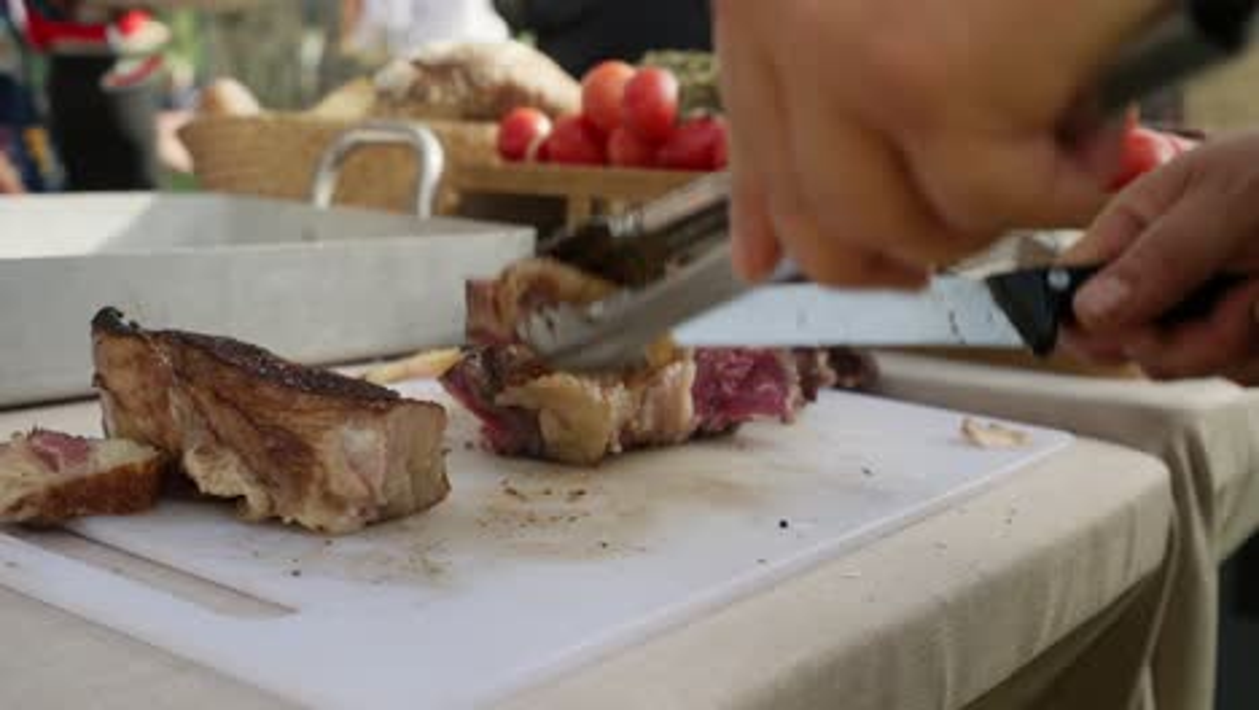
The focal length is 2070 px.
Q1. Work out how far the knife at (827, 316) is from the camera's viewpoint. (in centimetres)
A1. approximately 88 centimetres

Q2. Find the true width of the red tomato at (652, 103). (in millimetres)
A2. approximately 48 millimetres

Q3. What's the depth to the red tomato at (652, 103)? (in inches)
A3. approximately 53 inches

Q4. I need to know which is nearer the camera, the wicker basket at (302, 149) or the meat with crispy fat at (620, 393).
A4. the meat with crispy fat

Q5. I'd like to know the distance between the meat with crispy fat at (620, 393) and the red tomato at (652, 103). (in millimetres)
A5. approximately 462 millimetres

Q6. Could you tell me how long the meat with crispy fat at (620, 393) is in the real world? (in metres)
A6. approximately 0.18 metres

